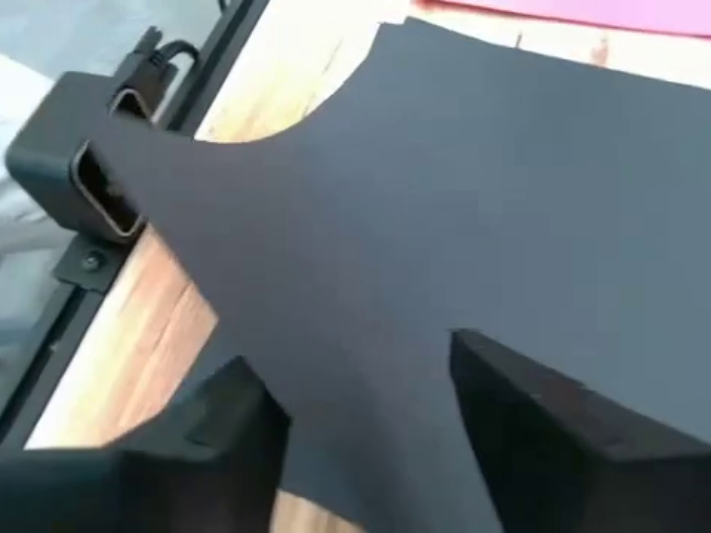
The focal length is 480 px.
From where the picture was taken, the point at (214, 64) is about 24 centimetres away.
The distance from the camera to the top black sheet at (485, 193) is 21 centimetres.
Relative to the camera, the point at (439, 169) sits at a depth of 22 centimetres.
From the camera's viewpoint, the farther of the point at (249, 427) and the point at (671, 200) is the point at (671, 200).
